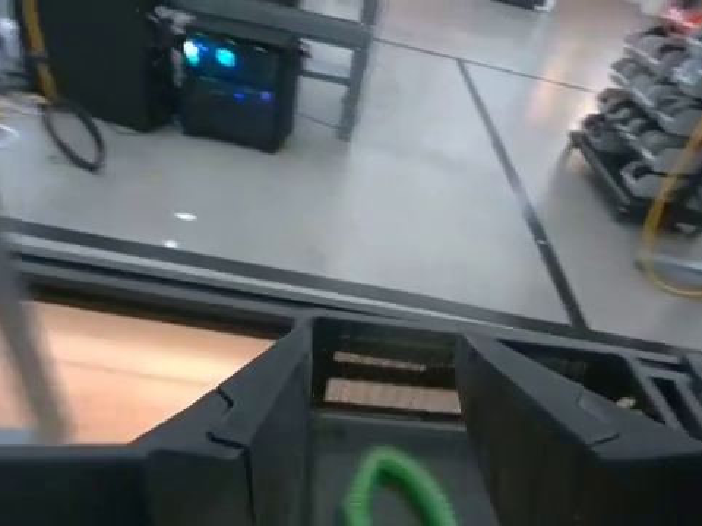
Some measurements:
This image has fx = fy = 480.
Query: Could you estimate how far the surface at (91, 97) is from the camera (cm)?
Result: roughly 201.3 cm
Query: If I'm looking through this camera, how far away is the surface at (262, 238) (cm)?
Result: roughly 169.3 cm
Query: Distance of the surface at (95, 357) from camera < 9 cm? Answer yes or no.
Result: no
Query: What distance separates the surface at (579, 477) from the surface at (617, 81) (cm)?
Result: roughly 308.8 cm
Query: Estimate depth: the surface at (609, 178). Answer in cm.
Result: roughly 248.3 cm
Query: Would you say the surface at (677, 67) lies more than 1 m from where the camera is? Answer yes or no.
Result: yes
